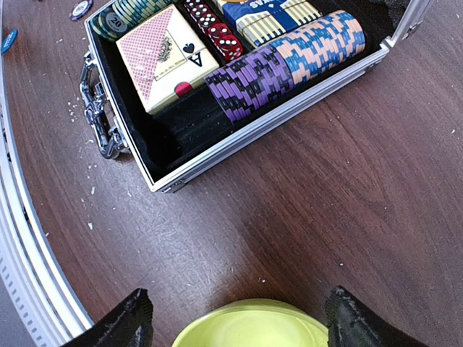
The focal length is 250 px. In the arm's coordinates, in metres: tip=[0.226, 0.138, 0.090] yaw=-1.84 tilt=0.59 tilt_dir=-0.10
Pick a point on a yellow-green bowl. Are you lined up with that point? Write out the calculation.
Yellow-green bowl: pixel (255, 322)
Spot straight below the gripper: (251, 263)
Offset right in the picture: about 0.003 m
Offset up in the picture: about -0.049 m
Picture right, in the arm's axes = (cos(yaw), sin(yaw)) = (cos(-1.84), sin(-1.84)) = (-0.266, -0.964)
Picture up, in the arm's axes = (-sin(yaw), cos(yaw)) = (0.964, -0.266)
Move = offset right * picture right + offset up * picture up = 0.003 * (-0.266, -0.964) + (-0.049) * (0.964, -0.266) = (-0.048, 0.010) m
New position = tip + move = (0.226, 0.138) + (-0.048, 0.010) = (0.178, 0.148) m
Length of the move = sqrt((-0.048)^2 + 0.010^2) = 0.049 m
Lined up (within 0.02 m)? 0.049 >= 0.02, so no
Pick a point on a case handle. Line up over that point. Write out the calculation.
Case handle: pixel (111, 139)
Spot straight below the gripper: (251, 263)
Offset right in the picture: about -0.103 m
Offset up in the picture: about 0.093 m
Picture right, in the arm's axes = (cos(yaw), sin(yaw)) = (cos(-1.84), sin(-1.84)) = (-0.266, -0.964)
Picture up, in the arm's axes = (-sin(yaw), cos(yaw)) = (0.964, -0.266)
Move = offset right * picture right + offset up * picture up = -0.103 * (-0.266, -0.964) + 0.093 * (0.964, -0.266) = (0.117, 0.075) m
New position = tip + move = (0.226, 0.138) + (0.117, 0.075) = (0.343, 0.213) m
Length of the move = sqrt(0.117^2 + 0.075^2) = 0.139 m
Lined up already (within 0.02 m)? 0.139 >= 0.02, so no
